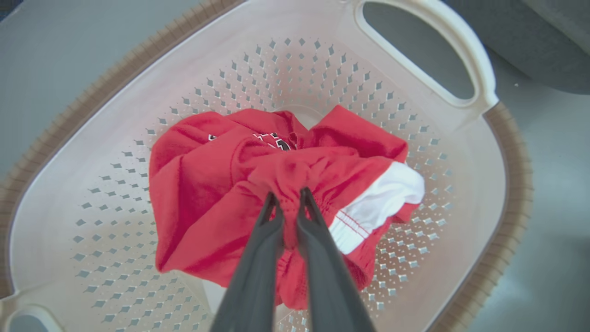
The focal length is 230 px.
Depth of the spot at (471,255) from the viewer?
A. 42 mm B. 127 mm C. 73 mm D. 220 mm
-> B
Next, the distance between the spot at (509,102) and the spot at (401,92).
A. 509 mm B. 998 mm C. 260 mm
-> C
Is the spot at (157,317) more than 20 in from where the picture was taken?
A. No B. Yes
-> A
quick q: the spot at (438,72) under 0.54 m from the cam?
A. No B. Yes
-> B
